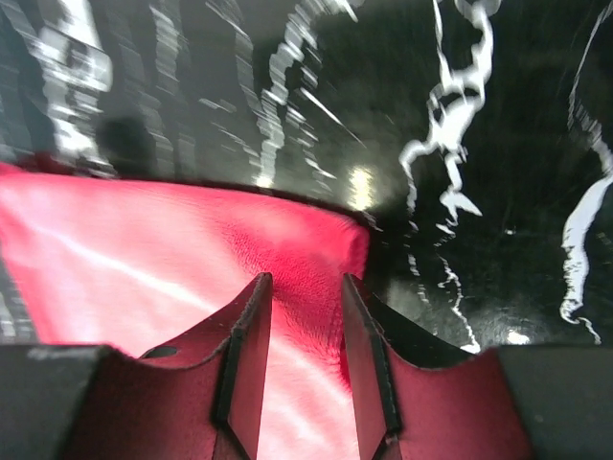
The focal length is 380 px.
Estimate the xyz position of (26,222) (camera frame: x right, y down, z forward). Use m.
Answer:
(-0.194, -0.008, 0.254)

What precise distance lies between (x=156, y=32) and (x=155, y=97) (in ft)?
0.096

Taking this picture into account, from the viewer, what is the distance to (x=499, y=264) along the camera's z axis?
131 millimetres

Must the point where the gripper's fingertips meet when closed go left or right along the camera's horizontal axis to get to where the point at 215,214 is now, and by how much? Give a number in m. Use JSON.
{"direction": "left", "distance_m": 0.043}

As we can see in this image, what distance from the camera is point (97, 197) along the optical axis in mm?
211

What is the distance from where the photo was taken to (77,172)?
23.7 centimetres

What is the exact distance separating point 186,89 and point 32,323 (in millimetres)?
300

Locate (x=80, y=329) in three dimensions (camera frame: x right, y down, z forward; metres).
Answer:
(-0.172, 0.071, 0.279)

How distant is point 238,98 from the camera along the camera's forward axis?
162 mm

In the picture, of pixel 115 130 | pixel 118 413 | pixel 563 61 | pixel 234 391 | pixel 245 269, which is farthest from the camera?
pixel 115 130

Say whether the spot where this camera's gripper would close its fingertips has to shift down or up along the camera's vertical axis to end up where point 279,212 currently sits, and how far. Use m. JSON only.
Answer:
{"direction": "up", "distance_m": 0.029}

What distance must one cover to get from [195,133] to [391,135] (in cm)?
9.6

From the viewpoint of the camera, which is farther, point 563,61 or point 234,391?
point 563,61

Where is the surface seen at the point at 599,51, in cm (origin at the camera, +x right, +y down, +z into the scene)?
(7.9, -5.0, 10.1)

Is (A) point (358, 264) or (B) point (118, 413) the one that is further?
(A) point (358, 264)

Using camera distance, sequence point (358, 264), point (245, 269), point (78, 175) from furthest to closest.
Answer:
point (78, 175), point (245, 269), point (358, 264)

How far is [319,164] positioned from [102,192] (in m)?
0.132

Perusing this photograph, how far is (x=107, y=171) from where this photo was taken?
8.72 inches

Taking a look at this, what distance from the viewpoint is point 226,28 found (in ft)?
0.506

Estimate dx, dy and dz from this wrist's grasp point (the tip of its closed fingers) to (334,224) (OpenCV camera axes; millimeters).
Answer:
(12, -23, 3)

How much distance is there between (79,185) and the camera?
21.7 centimetres

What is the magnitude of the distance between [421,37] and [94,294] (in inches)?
9.79

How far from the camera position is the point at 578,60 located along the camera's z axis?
0.104 meters

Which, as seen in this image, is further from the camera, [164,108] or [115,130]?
[115,130]

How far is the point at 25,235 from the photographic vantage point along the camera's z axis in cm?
26.2

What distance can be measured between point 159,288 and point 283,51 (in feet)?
0.471

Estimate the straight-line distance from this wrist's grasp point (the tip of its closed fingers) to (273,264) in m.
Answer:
0.023
